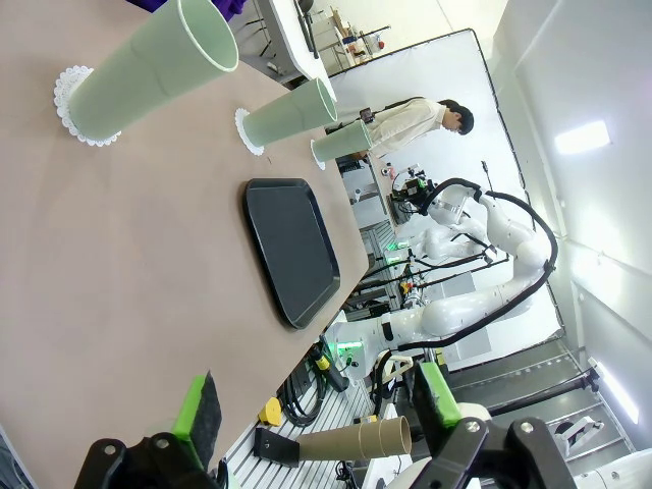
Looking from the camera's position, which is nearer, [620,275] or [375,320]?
[375,320]

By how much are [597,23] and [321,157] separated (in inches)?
124.81

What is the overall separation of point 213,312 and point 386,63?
3.48 metres

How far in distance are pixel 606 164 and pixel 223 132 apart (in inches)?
146.65

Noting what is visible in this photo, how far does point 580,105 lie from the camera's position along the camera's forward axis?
2.88 metres

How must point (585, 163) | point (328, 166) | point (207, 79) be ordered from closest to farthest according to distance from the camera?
point (207, 79)
point (328, 166)
point (585, 163)

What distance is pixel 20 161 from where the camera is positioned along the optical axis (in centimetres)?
21.8

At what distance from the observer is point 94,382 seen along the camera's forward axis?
0.24 meters

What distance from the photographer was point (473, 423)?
0.09 meters

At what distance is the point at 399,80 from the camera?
324.3 centimetres

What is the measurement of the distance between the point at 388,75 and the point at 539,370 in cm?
391.4

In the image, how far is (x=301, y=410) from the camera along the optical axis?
2.620 ft

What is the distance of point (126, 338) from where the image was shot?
28.4 centimetres

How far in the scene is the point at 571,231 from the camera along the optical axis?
3836 millimetres

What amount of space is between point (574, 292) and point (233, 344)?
16.945ft

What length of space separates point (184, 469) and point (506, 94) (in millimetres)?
5410

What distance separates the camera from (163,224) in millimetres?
380

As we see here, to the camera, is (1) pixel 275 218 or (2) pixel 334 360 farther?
(2) pixel 334 360

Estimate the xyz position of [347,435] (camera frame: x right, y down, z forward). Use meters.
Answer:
(0.061, 0.380, 0.703)

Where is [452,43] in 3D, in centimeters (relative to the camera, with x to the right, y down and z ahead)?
(130.9, -204.0, 305.0)

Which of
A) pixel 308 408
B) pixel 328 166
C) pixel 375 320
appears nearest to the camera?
pixel 308 408

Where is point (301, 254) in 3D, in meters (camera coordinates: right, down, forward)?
(-0.036, 0.003, 0.760)

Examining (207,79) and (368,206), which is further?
(368,206)
